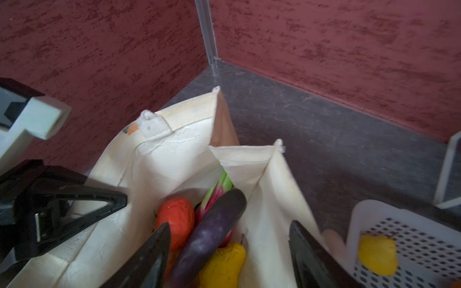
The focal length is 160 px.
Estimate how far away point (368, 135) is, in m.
0.442
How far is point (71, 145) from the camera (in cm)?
48.1
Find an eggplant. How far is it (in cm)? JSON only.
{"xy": [223, 215], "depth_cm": 25.5}
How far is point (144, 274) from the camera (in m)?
0.068
